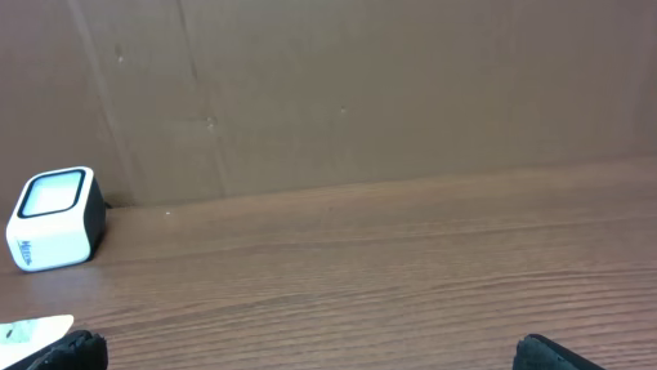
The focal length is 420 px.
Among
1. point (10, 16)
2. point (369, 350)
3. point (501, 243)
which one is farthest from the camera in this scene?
point (10, 16)

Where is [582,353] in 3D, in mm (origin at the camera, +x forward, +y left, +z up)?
(308, -189, -125)

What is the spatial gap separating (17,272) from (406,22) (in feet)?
1.930

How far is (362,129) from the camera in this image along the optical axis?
2.013ft

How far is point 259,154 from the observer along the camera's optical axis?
625 millimetres

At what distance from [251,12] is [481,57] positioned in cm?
31.3

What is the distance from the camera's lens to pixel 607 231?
45.5 centimetres

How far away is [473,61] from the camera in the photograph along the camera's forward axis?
58.0cm

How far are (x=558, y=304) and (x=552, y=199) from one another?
8.32 inches

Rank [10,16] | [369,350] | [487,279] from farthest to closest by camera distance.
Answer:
1. [10,16]
2. [487,279]
3. [369,350]

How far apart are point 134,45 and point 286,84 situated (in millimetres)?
211

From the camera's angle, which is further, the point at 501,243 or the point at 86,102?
the point at 86,102

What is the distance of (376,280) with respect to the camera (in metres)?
0.415

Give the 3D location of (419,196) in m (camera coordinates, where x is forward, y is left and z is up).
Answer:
(0.578, -0.124, -0.016)

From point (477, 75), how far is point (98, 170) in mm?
577

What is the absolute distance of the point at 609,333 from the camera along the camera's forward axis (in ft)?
1.061

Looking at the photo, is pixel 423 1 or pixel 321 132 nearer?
pixel 423 1

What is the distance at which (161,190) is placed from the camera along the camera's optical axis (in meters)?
0.648

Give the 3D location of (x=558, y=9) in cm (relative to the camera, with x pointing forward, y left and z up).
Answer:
(55.9, -30.0, 22.8)

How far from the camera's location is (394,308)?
14.73 inches

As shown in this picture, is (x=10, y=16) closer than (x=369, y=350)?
No

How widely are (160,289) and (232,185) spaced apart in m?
0.237

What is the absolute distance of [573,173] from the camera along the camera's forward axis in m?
0.596
